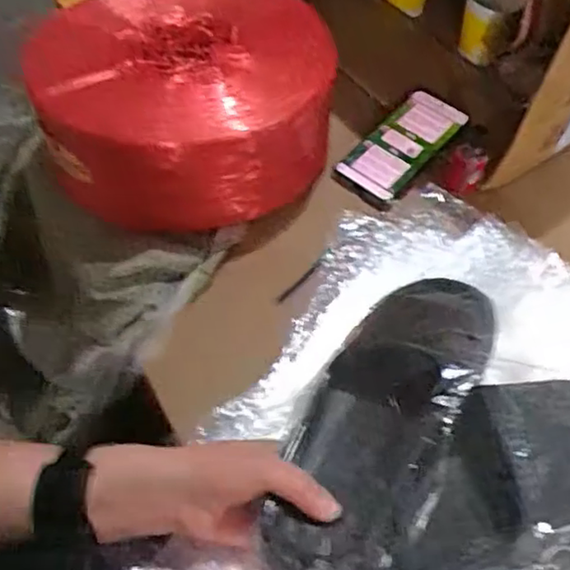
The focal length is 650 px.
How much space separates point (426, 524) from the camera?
40.9cm

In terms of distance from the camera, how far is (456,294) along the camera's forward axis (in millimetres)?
533

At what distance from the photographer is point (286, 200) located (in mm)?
653

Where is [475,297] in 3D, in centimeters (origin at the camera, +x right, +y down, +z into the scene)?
(16.0, 1.1, 53.5)

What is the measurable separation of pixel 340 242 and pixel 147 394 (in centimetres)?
22.9

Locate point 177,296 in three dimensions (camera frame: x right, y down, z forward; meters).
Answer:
(-0.095, 0.010, 0.579)

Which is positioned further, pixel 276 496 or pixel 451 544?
pixel 276 496

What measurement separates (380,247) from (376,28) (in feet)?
1.31

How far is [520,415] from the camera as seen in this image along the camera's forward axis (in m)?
0.42

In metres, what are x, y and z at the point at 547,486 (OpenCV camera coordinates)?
(0.162, 0.125, 0.398)

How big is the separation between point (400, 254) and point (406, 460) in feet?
0.78

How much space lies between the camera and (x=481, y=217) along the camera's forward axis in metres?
0.62

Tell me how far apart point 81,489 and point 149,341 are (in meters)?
0.16

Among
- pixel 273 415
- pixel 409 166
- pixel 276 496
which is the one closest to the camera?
pixel 276 496

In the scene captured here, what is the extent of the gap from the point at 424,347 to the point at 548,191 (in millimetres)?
421

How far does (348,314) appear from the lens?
0.57 m

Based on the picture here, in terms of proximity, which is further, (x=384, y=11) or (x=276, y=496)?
(x=384, y=11)

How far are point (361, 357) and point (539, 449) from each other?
0.14 metres

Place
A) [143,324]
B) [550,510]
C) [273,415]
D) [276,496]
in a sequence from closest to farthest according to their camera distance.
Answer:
1. [550,510]
2. [276,496]
3. [273,415]
4. [143,324]

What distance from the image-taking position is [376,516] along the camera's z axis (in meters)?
0.42

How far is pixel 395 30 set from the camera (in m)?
0.86

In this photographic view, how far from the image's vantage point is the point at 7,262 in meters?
0.84
